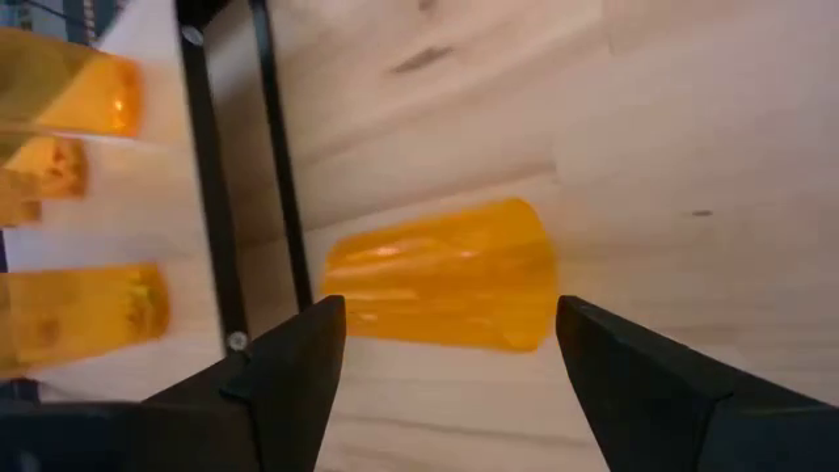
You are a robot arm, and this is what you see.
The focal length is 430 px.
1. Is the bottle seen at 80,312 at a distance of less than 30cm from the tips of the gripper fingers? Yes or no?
Yes.
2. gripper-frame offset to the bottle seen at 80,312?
15.4cm to the left, then 3.7cm down, then 6.1cm forward.
